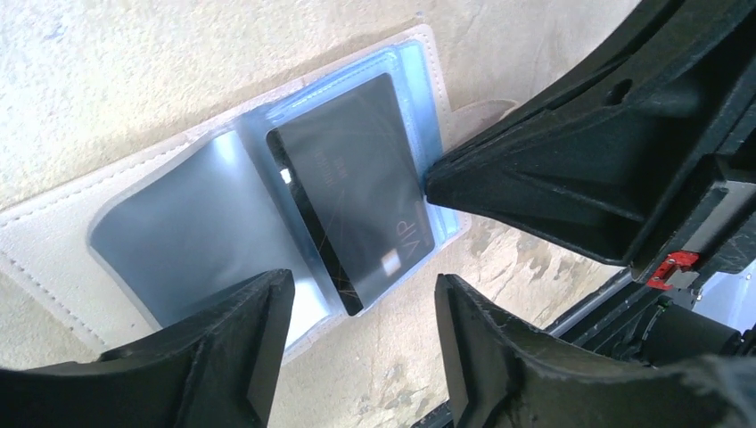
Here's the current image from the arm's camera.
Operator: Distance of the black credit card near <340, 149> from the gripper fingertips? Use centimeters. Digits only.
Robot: 5.1
